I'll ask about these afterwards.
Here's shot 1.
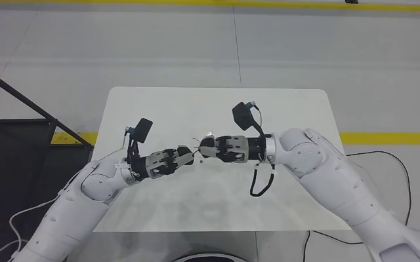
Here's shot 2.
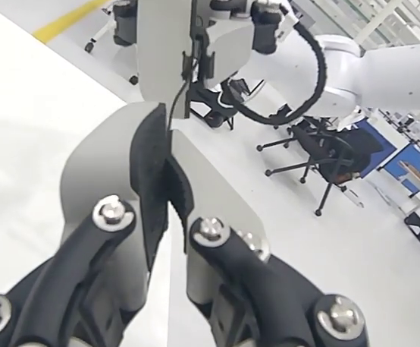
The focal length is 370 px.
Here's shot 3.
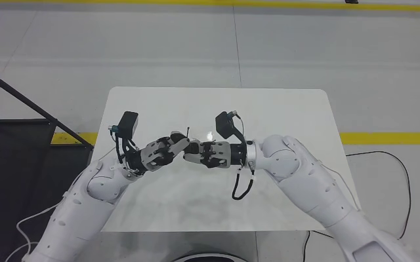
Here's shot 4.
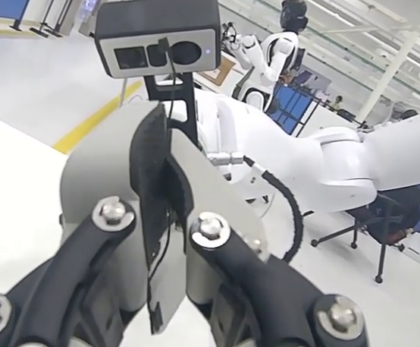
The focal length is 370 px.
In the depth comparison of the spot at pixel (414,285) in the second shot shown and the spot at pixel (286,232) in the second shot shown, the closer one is the spot at pixel (286,232) in the second shot shown.
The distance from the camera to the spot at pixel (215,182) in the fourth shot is 0.1 meters.
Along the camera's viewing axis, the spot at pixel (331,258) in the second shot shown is 2.8 meters out.
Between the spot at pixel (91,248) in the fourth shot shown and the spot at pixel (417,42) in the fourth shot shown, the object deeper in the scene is the spot at pixel (417,42) in the fourth shot shown.
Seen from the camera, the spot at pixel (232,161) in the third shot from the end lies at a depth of 2.8 meters.
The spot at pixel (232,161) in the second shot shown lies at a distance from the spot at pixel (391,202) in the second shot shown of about 3.2 meters.
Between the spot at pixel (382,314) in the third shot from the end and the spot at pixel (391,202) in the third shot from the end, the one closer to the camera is the spot at pixel (382,314) in the third shot from the end.
